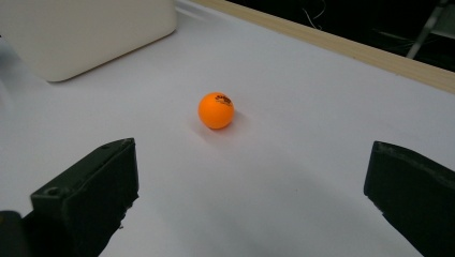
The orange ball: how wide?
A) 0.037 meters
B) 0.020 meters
A)
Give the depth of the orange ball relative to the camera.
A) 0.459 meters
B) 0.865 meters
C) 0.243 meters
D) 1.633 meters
C)
